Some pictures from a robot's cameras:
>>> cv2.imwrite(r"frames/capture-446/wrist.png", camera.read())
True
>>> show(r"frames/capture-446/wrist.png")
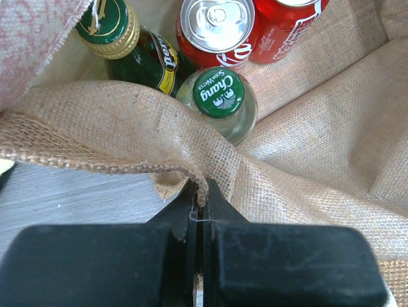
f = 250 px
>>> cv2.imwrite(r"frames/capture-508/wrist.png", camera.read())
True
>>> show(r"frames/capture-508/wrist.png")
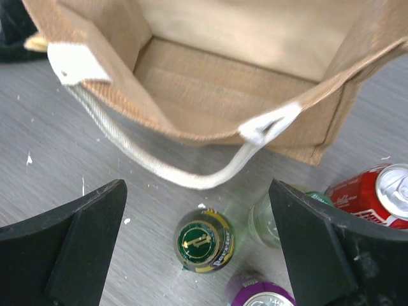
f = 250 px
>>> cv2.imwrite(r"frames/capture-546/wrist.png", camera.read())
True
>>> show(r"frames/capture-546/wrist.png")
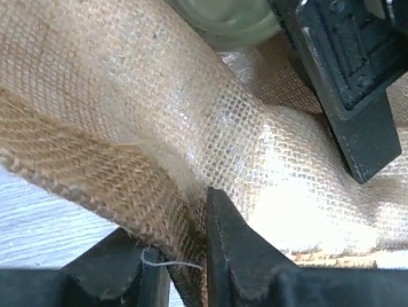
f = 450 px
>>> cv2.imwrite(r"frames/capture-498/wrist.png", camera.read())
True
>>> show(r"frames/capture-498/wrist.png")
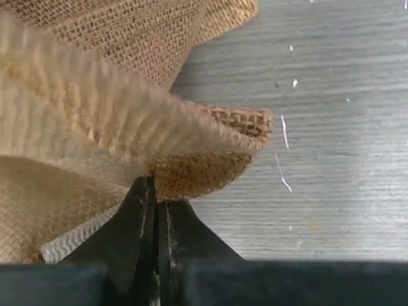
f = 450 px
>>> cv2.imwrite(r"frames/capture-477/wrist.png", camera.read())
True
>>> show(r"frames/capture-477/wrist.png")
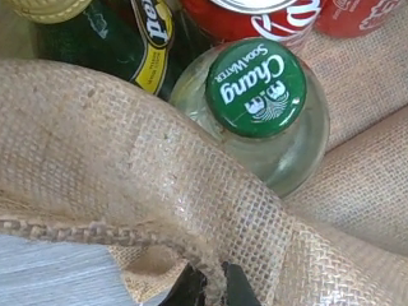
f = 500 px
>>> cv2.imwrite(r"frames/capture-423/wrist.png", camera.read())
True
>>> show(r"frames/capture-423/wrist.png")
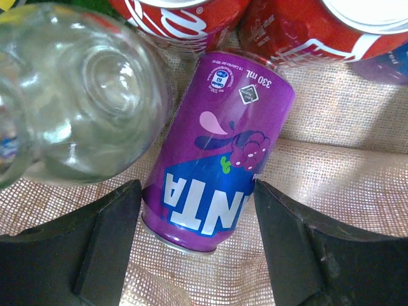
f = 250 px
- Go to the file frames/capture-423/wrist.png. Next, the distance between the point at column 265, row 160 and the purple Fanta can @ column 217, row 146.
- Roughly 0.032 m.
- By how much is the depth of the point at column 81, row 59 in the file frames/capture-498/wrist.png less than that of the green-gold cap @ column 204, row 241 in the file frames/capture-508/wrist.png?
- 0.127 m.
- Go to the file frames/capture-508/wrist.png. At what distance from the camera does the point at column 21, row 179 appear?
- Roughly 0.379 m.
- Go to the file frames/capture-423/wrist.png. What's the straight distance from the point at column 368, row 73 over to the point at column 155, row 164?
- Roughly 0.159 m.
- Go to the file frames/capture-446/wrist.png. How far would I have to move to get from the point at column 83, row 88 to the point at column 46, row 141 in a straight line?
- Roughly 0.038 m.
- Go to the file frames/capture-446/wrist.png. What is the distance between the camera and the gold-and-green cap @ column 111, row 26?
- Roughly 0.114 m.
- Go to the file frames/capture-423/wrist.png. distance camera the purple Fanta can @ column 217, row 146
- Roughly 0.129 m.
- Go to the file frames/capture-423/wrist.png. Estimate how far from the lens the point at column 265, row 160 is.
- Roughly 0.143 m.
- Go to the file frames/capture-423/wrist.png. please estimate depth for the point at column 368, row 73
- Roughly 0.173 m.
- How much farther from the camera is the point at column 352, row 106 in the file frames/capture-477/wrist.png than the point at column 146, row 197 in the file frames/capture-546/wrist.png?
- 0.175 m.
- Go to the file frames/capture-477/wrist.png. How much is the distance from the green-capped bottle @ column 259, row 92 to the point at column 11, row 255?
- Roughly 0.219 m.
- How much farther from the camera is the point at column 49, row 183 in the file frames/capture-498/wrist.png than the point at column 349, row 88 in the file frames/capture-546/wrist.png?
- 0.022 m.
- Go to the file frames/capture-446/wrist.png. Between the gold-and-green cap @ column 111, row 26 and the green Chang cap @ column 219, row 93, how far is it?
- Roughly 0.059 m.
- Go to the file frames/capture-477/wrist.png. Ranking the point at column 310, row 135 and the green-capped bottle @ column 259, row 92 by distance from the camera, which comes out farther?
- The point at column 310, row 135.
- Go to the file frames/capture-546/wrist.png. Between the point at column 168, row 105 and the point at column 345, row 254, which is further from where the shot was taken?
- The point at column 345, row 254.
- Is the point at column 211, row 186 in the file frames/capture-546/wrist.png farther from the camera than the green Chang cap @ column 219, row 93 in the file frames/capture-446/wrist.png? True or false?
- True.
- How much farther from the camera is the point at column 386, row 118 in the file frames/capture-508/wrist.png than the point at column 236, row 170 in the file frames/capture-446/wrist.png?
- 0.223 m.
